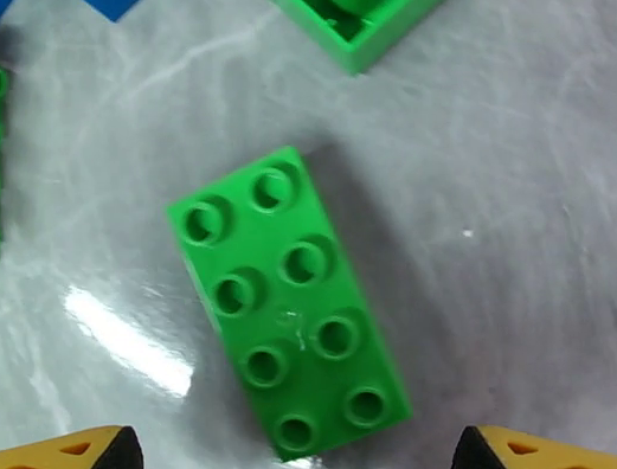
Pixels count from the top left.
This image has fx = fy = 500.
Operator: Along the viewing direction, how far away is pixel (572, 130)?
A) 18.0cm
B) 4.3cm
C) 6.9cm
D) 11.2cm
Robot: D)
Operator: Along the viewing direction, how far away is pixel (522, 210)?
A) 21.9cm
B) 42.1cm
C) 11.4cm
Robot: C)
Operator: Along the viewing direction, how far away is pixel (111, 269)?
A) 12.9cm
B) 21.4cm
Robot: A)
